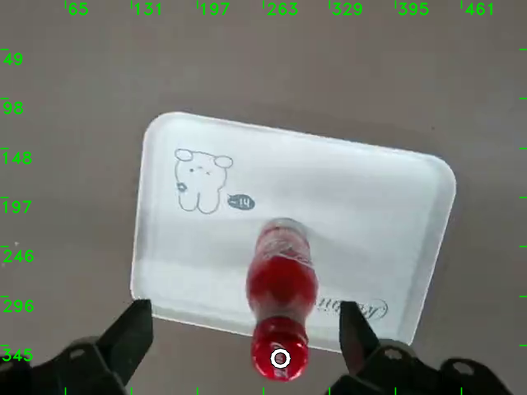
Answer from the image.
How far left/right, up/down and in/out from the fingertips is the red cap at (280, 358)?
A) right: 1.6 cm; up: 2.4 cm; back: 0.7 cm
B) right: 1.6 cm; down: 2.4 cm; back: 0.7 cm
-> B
